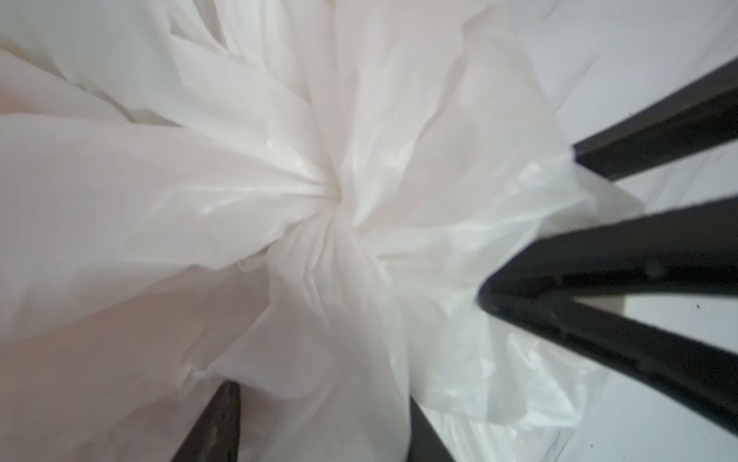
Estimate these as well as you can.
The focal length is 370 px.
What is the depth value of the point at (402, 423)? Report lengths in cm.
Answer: 8.3 cm
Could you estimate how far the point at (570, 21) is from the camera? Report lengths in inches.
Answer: 11.2 in
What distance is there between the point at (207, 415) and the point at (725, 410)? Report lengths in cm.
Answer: 9.9 cm
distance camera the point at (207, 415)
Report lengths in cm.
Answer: 7.8 cm
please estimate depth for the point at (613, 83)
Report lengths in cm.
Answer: 30.2 cm
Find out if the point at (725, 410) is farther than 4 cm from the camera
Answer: yes
